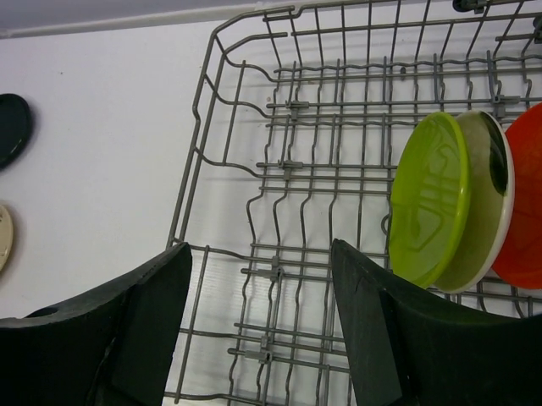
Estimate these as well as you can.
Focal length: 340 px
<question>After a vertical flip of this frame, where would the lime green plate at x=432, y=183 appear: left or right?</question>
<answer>Right</answer>
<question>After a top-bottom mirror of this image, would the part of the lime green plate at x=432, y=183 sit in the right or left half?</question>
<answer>Right</answer>
